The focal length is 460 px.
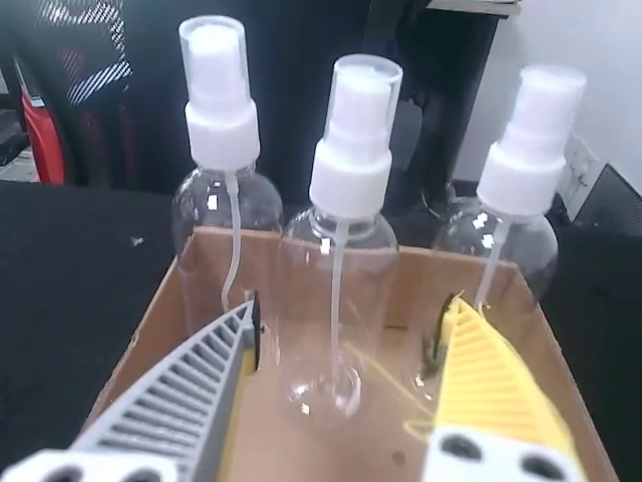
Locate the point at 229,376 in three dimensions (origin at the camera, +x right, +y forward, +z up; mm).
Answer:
(-17, 96, -30)

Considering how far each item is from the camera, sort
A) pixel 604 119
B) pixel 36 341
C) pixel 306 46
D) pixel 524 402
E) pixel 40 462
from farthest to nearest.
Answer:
1. pixel 604 119
2. pixel 306 46
3. pixel 36 341
4. pixel 524 402
5. pixel 40 462

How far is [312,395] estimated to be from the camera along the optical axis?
0.655 ft

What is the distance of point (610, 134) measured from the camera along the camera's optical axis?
125.2 cm

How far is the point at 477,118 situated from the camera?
1646 mm

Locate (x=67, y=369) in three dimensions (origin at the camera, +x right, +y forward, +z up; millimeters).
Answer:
(-110, 210, -62)

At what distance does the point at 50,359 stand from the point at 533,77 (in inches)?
8.86

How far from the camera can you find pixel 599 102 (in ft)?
4.262

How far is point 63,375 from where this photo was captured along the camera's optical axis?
0.208 m

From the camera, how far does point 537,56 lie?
1.469 meters

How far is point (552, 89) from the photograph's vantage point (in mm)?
120

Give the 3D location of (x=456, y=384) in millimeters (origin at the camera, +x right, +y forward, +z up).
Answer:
(33, 101, -33)

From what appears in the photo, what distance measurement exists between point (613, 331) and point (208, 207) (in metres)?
0.234

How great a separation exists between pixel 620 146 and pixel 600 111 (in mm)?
139

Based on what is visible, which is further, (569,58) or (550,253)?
(569,58)

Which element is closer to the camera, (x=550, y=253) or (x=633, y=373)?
(x=550, y=253)

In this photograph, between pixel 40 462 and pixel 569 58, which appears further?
pixel 569 58

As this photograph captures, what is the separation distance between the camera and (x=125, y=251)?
10.88 inches

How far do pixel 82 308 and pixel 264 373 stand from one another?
103 millimetres

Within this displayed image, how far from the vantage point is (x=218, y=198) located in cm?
15.0

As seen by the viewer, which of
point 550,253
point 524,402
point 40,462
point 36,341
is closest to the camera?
point 40,462

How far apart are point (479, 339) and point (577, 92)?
2.71 inches

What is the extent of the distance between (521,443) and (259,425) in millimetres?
136
